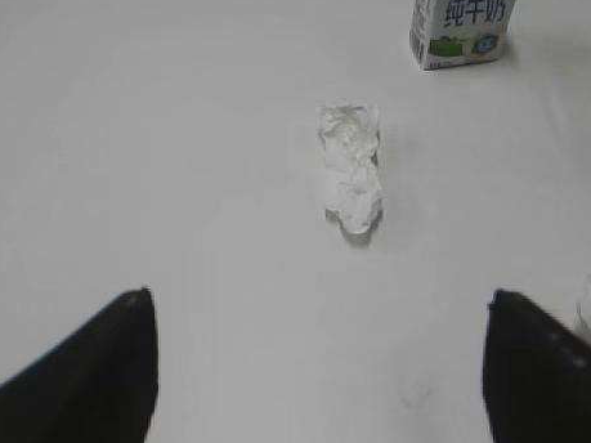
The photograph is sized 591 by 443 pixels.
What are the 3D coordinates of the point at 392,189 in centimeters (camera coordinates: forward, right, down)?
(41.4, 6.3, -2.1)

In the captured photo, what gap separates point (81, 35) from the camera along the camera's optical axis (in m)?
0.508

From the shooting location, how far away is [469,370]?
345 mm

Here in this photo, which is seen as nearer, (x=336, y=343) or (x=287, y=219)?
(x=336, y=343)

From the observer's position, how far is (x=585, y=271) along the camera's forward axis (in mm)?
376

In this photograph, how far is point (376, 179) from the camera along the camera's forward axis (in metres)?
0.397

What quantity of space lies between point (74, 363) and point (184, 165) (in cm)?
34.4

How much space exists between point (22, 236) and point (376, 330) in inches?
8.80

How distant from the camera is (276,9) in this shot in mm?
523

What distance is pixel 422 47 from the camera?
46.6 centimetres

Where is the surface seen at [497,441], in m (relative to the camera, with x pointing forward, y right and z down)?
(0.115, 0.035, 0.038)

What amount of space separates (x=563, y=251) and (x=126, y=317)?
0.337 metres

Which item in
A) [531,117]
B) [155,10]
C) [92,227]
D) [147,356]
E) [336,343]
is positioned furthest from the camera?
[155,10]

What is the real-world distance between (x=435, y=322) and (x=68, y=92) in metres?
0.312

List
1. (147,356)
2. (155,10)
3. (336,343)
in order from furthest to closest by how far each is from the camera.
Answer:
(155,10) → (336,343) → (147,356)

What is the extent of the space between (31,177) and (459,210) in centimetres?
28.2

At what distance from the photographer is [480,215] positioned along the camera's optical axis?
400mm

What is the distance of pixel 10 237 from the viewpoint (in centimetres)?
39.8

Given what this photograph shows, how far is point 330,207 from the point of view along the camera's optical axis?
0.394 m

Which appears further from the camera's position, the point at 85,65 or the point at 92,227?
the point at 85,65

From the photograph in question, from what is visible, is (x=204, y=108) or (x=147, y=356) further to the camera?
(x=204, y=108)

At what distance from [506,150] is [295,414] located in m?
0.227

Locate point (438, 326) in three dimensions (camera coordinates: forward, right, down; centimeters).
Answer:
(35.9, 8.0, 5.8)
